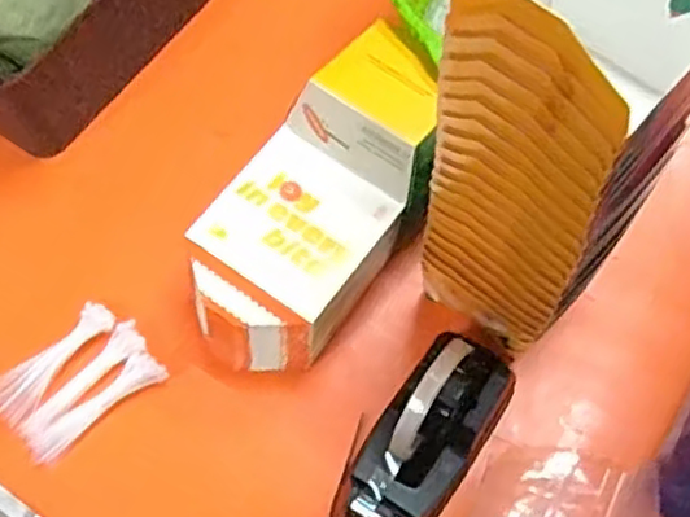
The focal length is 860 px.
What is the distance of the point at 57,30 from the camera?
63.0 centimetres

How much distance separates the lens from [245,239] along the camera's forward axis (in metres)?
0.583

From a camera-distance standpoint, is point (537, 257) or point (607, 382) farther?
point (607, 382)

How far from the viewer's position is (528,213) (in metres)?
0.446

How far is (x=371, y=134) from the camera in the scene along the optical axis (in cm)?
59.6

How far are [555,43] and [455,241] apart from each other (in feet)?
0.665

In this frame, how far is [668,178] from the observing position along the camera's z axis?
0.715 m

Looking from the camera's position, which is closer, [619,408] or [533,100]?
[533,100]

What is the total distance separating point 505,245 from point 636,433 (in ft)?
0.731

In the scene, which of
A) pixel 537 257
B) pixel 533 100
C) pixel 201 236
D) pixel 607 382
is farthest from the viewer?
pixel 607 382

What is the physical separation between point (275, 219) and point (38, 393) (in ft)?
0.669

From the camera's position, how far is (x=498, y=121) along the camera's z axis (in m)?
0.395

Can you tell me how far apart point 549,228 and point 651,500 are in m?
0.225

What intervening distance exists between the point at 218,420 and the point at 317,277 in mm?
133

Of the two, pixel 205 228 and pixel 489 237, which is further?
pixel 205 228

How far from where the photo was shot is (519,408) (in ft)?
2.022

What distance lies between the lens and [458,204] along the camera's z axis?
1.611 feet

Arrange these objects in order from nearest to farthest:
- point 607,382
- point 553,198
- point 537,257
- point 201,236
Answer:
point 553,198 < point 537,257 < point 201,236 < point 607,382

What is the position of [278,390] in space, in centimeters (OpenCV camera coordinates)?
(-4.8, 9.6, 62.4)

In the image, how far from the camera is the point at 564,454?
0.595 metres

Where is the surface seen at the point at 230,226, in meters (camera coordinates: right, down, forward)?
(-0.077, -0.022, 0.585)

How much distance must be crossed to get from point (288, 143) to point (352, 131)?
1.80 inches

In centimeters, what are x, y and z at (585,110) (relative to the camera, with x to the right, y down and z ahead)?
(9.9, -6.1, 35.0)
